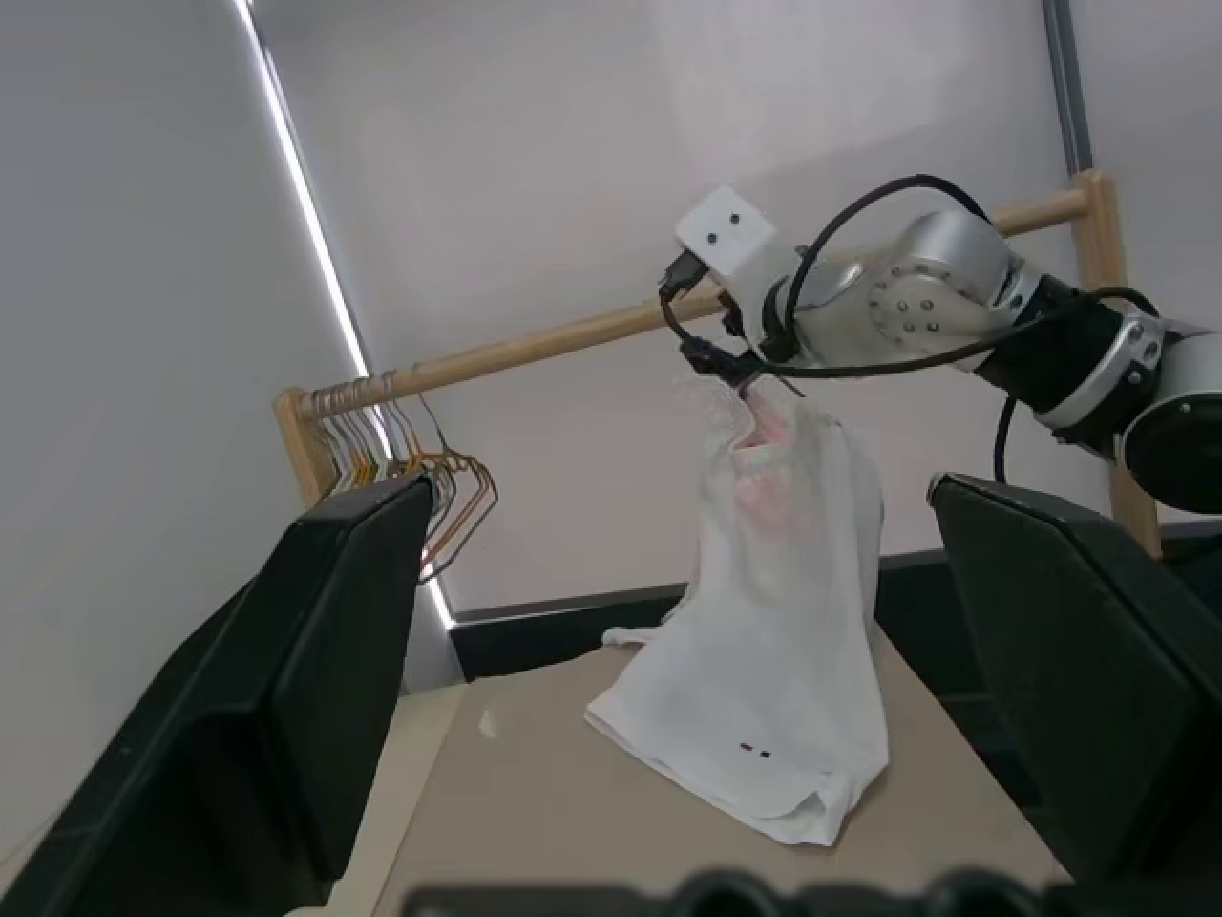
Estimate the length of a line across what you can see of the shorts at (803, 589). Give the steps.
True span ≈ 26.9 cm
Opposite edges: (695, 794), (871, 463)
Span in pixels = √((871 − 695)² + (794 − 463)²) = 375 px
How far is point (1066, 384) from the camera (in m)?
0.344
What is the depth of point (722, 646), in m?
0.626
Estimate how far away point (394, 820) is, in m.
0.555
